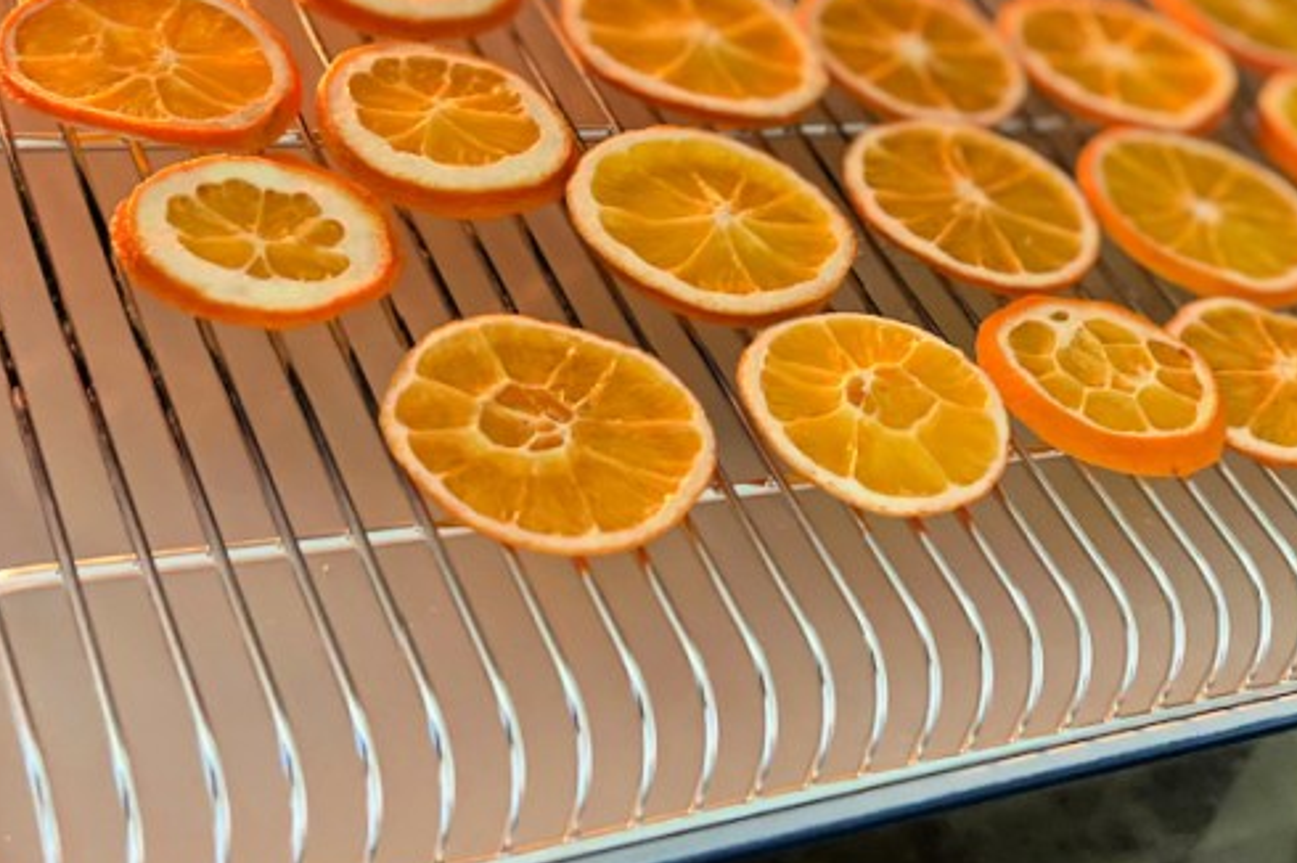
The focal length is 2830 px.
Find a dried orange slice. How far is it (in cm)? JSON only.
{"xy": [546, 435], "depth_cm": 57.5}
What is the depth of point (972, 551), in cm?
59.7
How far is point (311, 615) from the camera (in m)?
0.540
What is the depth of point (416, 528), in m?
0.562
